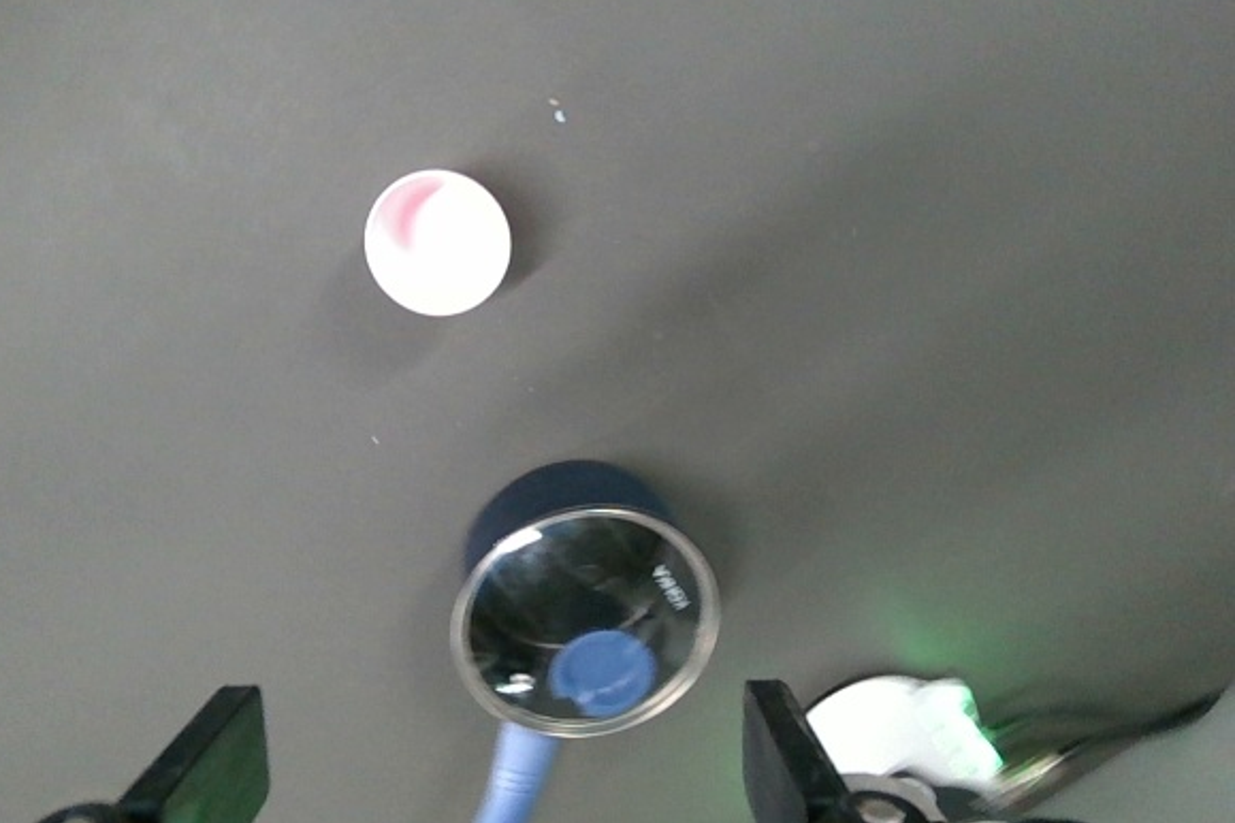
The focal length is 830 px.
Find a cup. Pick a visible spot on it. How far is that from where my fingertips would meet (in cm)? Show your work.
Where the fingertips would meet: pixel (507, 736), depth ≈ 16.4 cm
Cup: pixel (438, 244), depth ≈ 47.4 cm
Ahead = object depth − fingertip depth = 47.4 − 16.4 = 31.0 cm
Right of the fingertips ≈ -5.9 cm
Down from the fingertips ≈ -16.6 cm
Total distance = √(ahead² + right² + down²) = √(31.0² + (-5.9)² + (-16.6)²) = 35.7 cm
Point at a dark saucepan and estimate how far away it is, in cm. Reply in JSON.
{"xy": [583, 615], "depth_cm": 53.0}
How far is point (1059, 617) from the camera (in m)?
0.69
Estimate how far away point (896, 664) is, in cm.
68.4
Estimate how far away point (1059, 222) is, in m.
0.57
